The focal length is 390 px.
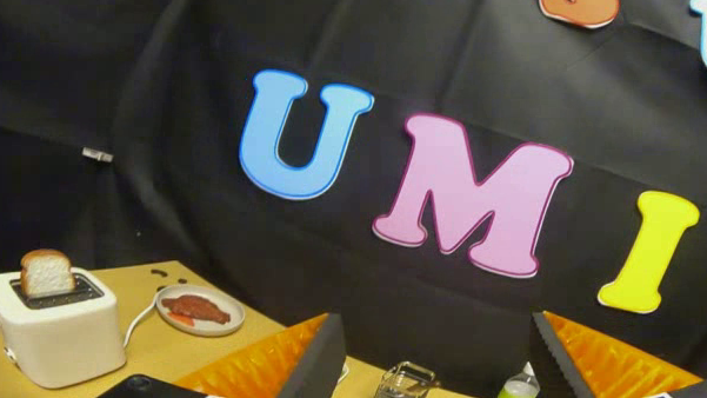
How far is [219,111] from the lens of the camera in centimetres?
96.2

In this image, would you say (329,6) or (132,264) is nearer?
(329,6)

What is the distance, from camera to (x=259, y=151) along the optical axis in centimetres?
90.4

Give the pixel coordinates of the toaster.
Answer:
(59, 335)

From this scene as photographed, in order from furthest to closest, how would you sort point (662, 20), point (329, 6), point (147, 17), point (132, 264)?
point (132, 264), point (147, 17), point (329, 6), point (662, 20)

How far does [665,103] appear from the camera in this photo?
1.800 feet

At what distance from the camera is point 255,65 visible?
3.010 ft

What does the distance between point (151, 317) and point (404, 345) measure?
546 millimetres

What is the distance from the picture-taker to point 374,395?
2.147 ft

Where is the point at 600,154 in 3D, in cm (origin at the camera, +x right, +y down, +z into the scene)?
(45.8, -8.8, 61.0)

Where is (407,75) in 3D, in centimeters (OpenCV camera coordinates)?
(10.6, -29.3, 76.0)

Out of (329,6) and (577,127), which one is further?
(329,6)

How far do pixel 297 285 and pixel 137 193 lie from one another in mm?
634

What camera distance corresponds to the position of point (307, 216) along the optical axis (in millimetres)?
853

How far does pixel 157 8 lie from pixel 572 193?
1.325 m

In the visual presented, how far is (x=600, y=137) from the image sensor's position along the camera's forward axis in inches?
23.98

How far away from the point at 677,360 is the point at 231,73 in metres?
1.346

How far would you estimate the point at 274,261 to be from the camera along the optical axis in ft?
2.932
